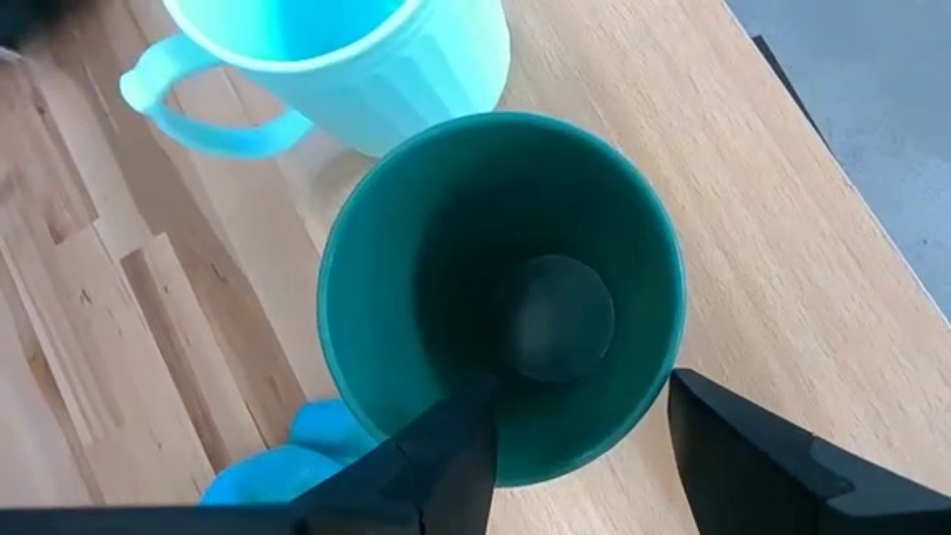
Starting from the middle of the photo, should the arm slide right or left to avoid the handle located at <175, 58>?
right
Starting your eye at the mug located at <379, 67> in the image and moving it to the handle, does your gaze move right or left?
left
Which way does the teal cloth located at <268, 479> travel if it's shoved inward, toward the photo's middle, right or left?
right
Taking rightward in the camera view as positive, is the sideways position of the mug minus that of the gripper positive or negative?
negative
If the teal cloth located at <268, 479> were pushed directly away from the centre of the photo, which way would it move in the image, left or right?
left
